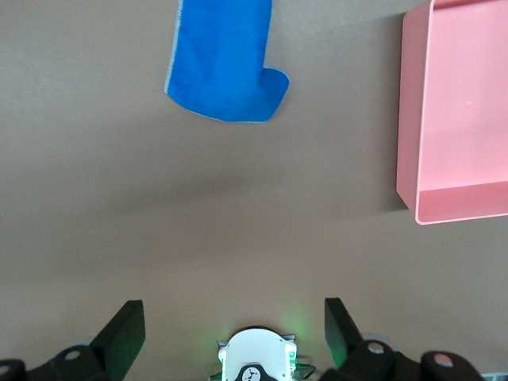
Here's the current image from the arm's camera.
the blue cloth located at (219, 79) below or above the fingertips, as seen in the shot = above
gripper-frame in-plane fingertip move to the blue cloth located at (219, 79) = left: 0.045m / up: 0.202m
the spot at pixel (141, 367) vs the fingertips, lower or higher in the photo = lower
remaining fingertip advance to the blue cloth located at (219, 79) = 0.364m
